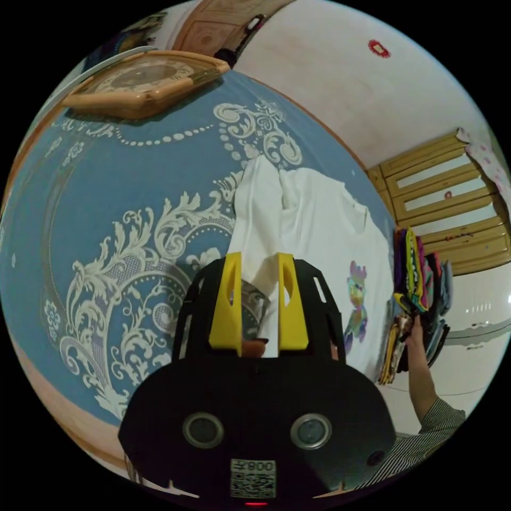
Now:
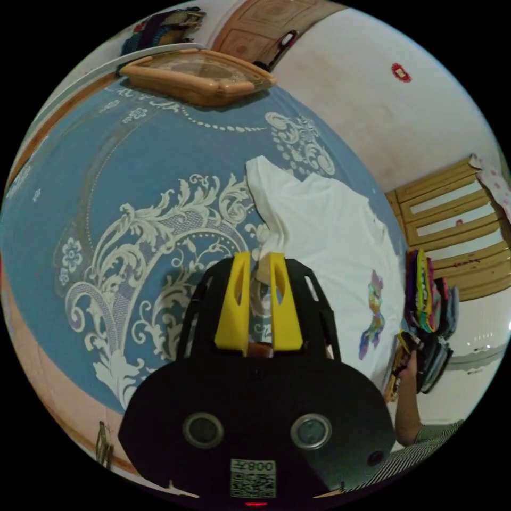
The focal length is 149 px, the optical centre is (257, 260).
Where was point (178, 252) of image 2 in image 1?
[126, 301]
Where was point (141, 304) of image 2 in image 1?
[111, 349]
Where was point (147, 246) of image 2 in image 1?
[100, 300]
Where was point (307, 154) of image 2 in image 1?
[265, 145]
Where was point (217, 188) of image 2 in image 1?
[151, 222]
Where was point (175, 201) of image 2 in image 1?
[113, 248]
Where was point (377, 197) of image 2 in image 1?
[356, 178]
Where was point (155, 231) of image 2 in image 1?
[103, 284]
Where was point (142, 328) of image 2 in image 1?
[118, 368]
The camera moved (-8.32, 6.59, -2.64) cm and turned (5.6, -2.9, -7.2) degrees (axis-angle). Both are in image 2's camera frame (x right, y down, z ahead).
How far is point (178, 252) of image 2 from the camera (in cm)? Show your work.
In image 1: (126, 301)
Lens distortion: too large to triangulate
Depth by eye ≈ 20.1 cm
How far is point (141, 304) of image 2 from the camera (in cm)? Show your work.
In image 1: (111, 349)
Lens distortion: too large to triangulate
Depth by eye ≈ 16.5 cm
